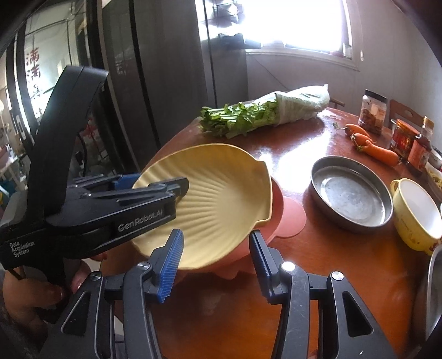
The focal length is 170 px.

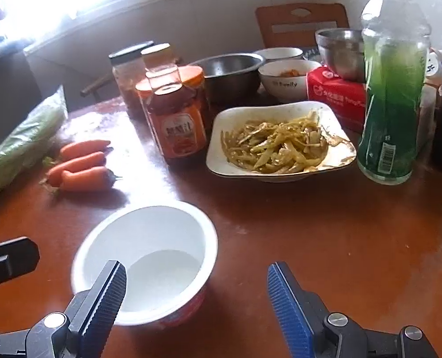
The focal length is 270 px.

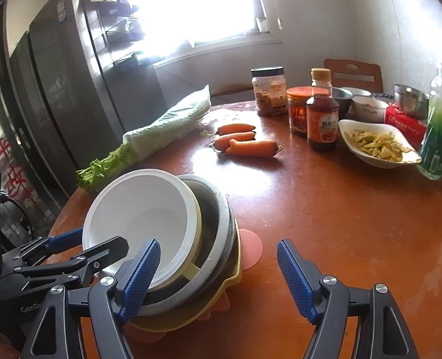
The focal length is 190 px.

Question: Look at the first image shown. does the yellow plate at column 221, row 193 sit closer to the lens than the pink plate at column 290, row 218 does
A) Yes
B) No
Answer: B

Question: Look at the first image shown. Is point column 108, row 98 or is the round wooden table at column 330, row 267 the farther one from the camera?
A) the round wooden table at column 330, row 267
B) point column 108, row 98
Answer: B

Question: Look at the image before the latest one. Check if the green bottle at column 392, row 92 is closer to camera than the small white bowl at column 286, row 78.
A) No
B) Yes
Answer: B

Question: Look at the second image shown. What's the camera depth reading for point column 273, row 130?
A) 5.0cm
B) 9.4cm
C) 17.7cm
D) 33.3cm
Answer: D

